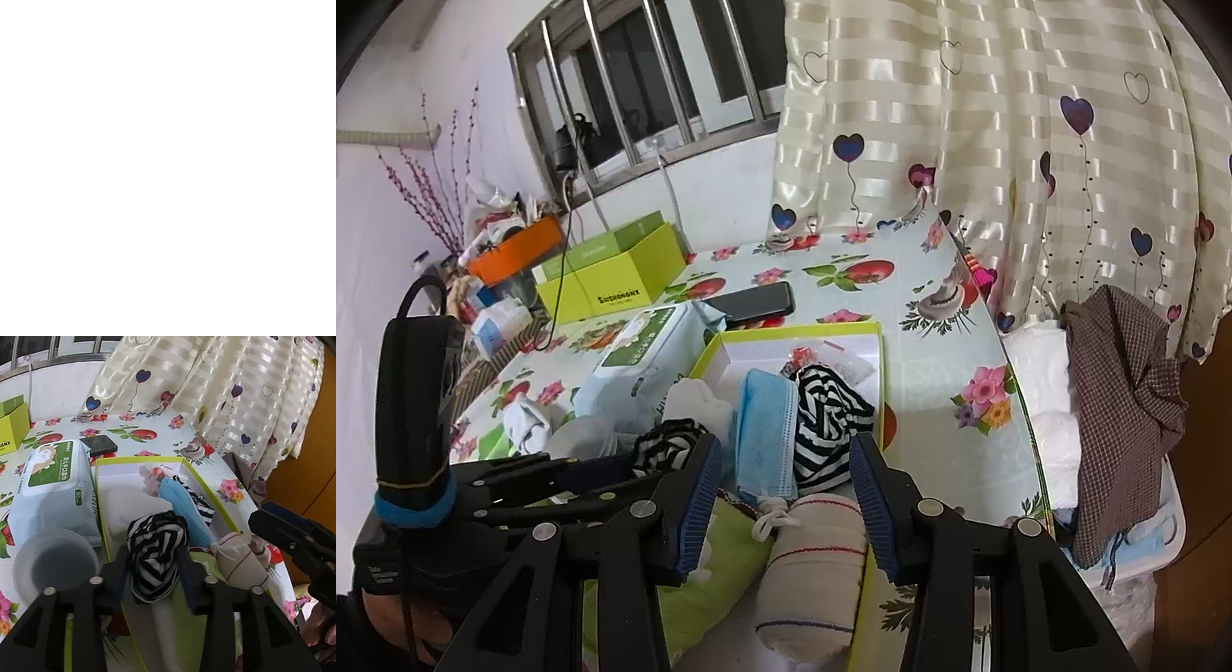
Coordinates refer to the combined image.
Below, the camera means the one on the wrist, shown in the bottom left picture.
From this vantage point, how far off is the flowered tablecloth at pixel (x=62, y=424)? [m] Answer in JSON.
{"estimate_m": 0.350}
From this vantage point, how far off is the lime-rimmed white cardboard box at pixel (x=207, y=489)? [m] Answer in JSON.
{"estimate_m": 0.233}
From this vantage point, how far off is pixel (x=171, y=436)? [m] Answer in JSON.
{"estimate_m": 0.391}
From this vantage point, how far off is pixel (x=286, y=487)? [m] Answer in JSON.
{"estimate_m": 0.707}
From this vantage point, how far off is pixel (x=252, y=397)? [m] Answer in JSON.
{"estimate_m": 0.481}
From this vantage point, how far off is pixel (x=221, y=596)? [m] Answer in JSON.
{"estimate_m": 0.064}
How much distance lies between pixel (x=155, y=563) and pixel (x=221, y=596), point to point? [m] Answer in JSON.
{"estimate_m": 0.051}
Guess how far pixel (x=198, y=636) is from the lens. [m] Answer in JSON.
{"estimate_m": 0.083}
